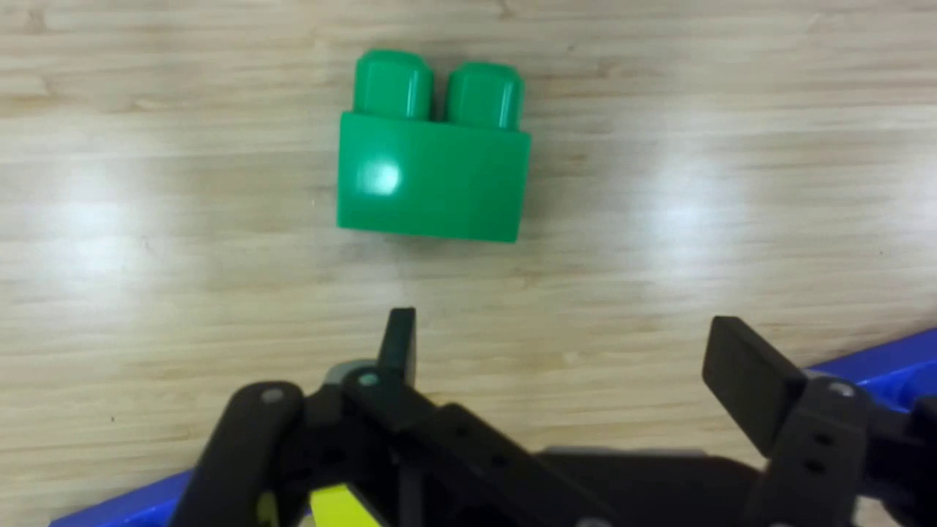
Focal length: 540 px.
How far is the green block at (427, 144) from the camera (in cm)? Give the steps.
Physical size ≈ 6.3 cm
Edges: (340, 135), (529, 156)
Size in the image = √((529 − 340)² + (156 − 135)²) = 190 px
Distance from the camera = focal length × physical size / size in the image = 540 × 6.3 / 190 = 17.9 cm
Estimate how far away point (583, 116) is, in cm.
20.9
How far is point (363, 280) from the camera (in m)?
0.225
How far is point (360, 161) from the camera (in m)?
0.178
